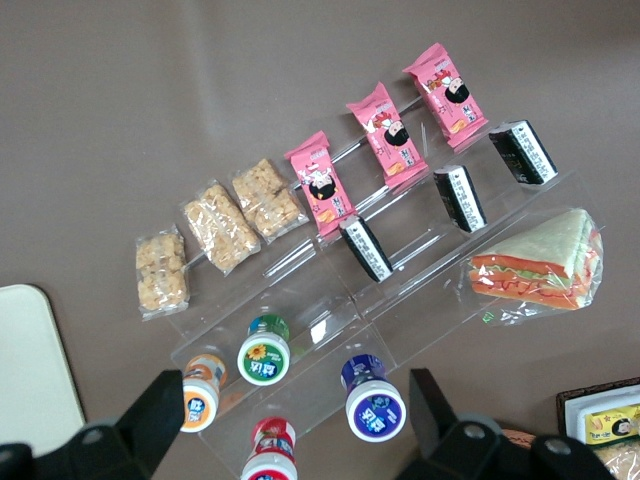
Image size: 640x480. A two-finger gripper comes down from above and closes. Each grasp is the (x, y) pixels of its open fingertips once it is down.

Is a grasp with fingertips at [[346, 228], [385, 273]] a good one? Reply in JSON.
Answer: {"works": false, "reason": "finger_hits_object"}

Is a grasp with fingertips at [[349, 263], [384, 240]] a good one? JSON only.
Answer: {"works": true}

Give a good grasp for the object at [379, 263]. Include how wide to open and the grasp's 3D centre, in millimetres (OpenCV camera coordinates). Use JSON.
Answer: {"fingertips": [[345, 258], [382, 234]], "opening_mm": 52, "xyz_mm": [46, 7, 454]}

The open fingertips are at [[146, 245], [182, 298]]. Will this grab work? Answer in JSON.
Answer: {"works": false, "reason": "finger_hits_object"}

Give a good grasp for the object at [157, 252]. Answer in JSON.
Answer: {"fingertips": [[134, 279], [194, 266]]}

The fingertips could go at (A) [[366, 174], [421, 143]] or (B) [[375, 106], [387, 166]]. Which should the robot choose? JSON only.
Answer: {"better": "A", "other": "too_narrow"}

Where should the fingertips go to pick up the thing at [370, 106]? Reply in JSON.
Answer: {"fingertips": [[356, 147], [408, 127]]}

